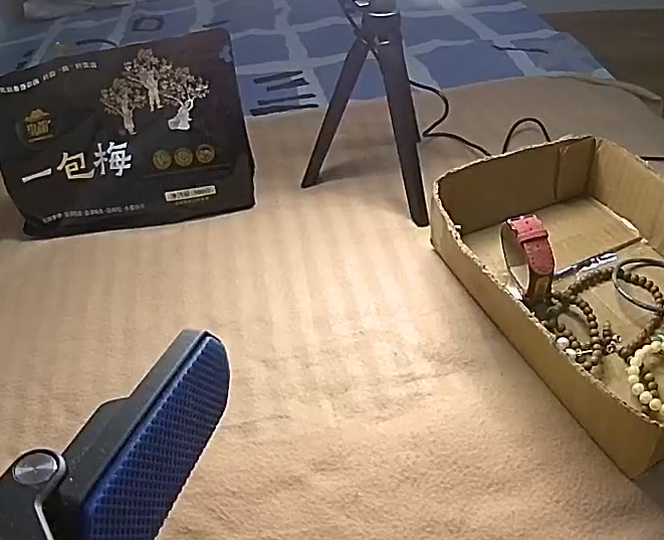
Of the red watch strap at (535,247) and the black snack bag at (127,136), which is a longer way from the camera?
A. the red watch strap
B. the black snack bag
B.
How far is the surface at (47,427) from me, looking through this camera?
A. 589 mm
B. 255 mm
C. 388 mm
C.
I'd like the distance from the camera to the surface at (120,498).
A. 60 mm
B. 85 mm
B.
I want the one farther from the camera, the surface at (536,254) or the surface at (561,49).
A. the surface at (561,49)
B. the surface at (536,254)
A.
